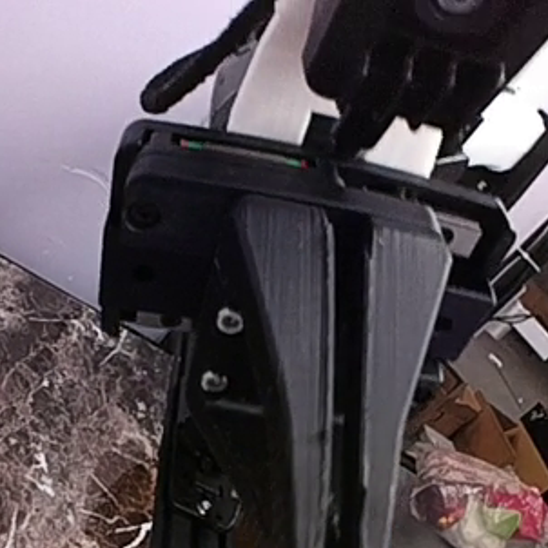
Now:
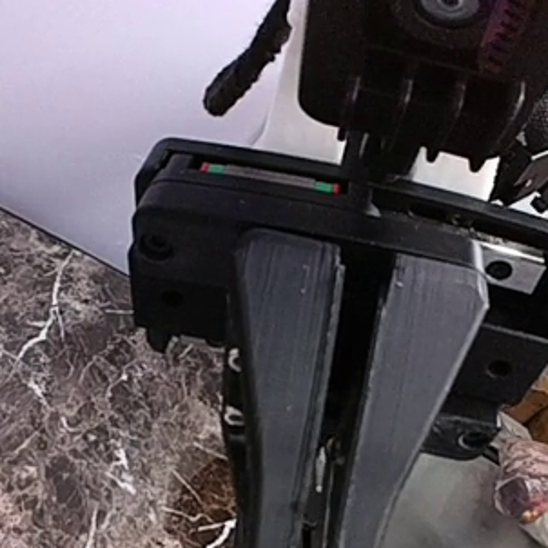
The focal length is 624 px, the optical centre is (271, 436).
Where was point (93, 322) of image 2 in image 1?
[17, 329]
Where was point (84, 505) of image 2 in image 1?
[4, 506]
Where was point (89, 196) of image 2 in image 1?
[17, 206]
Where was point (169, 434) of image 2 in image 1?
[88, 439]
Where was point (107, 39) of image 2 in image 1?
[41, 51]
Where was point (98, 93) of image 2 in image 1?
[30, 104]
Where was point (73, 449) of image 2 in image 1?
out of view
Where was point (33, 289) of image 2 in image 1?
out of view
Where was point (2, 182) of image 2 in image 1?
out of view
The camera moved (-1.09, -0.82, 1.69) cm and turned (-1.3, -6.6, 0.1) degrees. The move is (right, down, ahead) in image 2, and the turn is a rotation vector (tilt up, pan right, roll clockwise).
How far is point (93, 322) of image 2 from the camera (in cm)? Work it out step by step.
Match in image 1: (17, 329)
Lens distortion: too large to triangulate
Depth: about 58.0 cm
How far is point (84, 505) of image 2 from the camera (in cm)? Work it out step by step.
Match in image 1: (4, 506)
Lens distortion: too large to triangulate
Depth: about 44.3 cm
